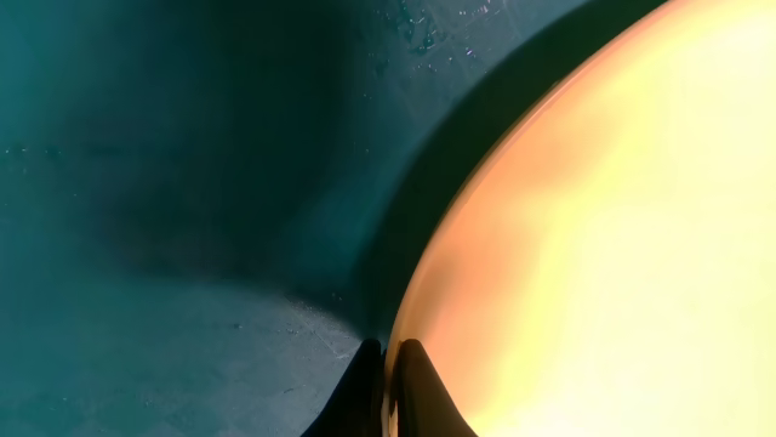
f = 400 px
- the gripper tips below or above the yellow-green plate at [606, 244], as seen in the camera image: below
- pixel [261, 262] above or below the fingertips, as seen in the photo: above
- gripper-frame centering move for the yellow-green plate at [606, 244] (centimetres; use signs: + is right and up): 5.7, 2.1
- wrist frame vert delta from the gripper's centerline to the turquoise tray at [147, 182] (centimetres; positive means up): 4.4
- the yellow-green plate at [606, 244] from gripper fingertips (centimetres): 6.4
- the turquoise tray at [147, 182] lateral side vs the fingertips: left
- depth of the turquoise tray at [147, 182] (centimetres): 8.0
